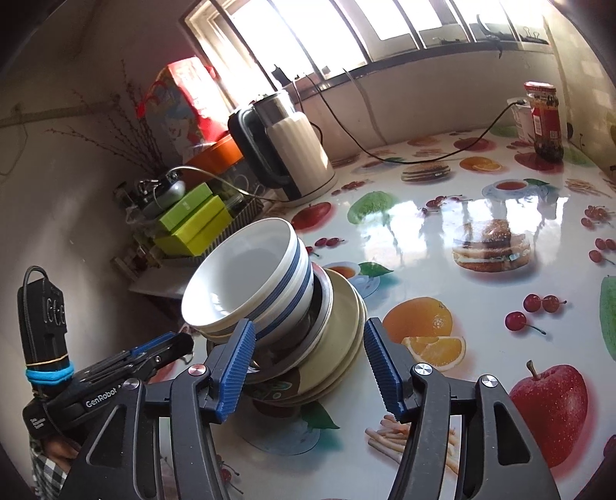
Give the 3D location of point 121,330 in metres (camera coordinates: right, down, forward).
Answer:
(-0.852, 0.320, 0.797)

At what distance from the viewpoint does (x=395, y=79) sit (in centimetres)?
41.3

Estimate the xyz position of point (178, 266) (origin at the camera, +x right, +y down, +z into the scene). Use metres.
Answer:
(-0.372, 0.015, 0.610)

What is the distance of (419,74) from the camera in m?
0.38

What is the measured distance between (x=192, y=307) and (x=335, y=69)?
0.63m

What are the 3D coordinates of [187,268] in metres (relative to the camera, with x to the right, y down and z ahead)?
(-0.316, 0.019, 0.567)

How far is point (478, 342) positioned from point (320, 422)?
0.464ft

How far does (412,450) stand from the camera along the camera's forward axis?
4.2 centimetres

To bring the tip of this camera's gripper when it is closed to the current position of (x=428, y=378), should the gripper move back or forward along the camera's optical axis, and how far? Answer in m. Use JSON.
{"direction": "back", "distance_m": 0.062}

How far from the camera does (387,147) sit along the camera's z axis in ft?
1.73

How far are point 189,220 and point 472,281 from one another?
540 mm

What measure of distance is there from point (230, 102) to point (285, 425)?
814 mm

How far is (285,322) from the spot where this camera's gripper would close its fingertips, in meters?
0.03

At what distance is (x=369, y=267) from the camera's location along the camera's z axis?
263 mm

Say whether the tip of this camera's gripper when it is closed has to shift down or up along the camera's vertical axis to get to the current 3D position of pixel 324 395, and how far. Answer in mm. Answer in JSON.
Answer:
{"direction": "down", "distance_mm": 77}

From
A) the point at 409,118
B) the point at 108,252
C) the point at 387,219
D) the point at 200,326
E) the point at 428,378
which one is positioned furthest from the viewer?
the point at 108,252

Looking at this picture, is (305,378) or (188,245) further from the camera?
(188,245)

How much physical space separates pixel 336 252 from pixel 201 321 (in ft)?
0.66

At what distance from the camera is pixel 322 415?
0.536 ft

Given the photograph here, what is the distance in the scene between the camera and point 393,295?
218 millimetres

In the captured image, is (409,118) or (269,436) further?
(409,118)

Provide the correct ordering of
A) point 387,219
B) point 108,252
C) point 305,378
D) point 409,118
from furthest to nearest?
point 108,252 → point 409,118 → point 387,219 → point 305,378

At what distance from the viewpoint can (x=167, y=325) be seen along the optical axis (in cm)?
99.4

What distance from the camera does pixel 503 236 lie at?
0.19 m

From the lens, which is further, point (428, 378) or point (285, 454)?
point (285, 454)

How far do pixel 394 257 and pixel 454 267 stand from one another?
0.233 ft

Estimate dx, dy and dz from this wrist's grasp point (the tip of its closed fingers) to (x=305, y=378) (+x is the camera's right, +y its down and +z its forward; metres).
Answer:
(-0.002, 0.052, 0.034)
